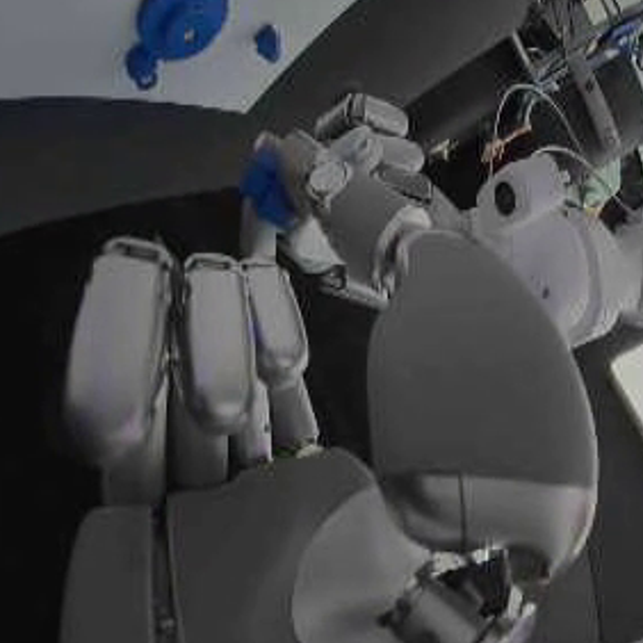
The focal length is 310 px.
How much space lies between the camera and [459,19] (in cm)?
32.3

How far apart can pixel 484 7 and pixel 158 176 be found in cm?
49.9

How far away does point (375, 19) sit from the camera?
0.261 meters

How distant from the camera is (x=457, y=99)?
41.23 inches

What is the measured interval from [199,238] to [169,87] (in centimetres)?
63.7

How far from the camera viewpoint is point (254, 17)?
0.185 meters

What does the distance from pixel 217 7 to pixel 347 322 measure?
47.61 inches

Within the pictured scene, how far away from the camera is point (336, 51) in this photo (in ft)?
0.952

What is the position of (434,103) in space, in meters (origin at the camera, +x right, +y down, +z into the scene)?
(0.478, -0.720, 1.095)

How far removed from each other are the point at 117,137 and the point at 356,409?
1.129 m

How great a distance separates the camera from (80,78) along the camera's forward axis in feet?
0.457

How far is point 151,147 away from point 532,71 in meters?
1.276

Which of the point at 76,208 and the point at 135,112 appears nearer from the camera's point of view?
the point at 135,112

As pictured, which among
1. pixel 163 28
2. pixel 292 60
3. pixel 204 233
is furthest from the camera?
pixel 204 233

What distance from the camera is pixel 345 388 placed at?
3.935 ft

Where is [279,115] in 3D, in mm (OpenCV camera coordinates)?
(-57, -220, 369)

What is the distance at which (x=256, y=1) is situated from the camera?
171 mm

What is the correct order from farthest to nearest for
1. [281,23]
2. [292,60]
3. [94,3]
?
[292,60]
[281,23]
[94,3]

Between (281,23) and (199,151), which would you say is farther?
(199,151)

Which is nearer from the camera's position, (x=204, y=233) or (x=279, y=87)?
(x=279, y=87)

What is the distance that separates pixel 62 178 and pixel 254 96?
0.212 m

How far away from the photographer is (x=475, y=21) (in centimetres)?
34.0

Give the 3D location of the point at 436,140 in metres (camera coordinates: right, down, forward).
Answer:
(0.529, -0.651, 1.233)
